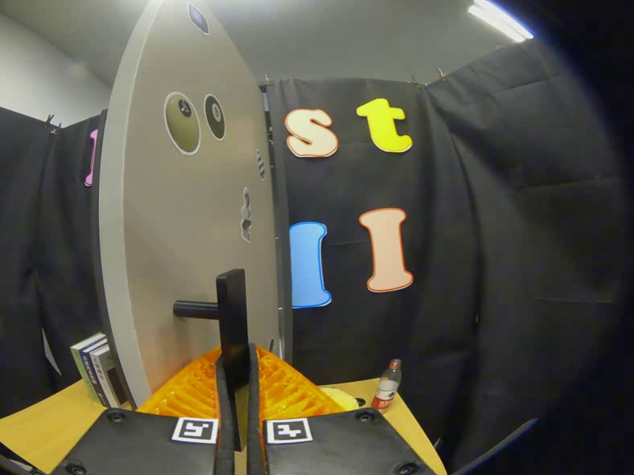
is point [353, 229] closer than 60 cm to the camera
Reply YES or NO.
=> NO
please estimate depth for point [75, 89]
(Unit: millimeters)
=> 719 mm, roughly.
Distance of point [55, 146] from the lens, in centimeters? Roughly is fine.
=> About 58 cm.
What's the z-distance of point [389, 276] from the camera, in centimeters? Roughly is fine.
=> 90 cm from the camera.
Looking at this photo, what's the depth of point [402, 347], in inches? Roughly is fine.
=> Maybe 35 in.
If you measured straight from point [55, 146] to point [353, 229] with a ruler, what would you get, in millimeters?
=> Around 1279 mm, point to point.
